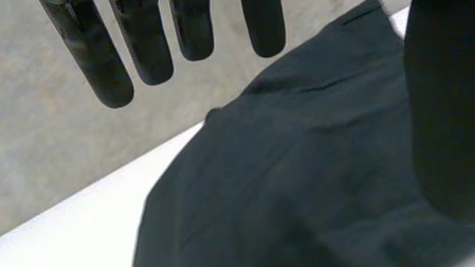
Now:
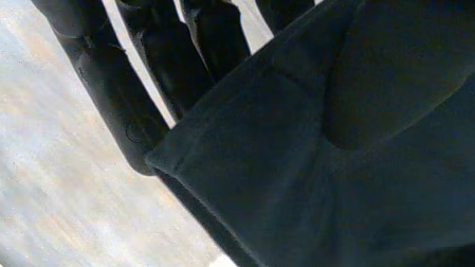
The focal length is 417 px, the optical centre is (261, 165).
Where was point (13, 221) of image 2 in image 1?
out of view
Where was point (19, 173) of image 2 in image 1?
out of view
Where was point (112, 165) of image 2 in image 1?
out of view
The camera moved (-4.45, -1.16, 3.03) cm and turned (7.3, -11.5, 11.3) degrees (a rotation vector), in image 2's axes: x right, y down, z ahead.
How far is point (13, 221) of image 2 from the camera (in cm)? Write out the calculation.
Match in image 1: out of view, so can't triangulate
Depth ≈ 64.0 cm
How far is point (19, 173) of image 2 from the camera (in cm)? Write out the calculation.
Match in image 1: out of view, so can't triangulate
Depth ≈ 63.3 cm
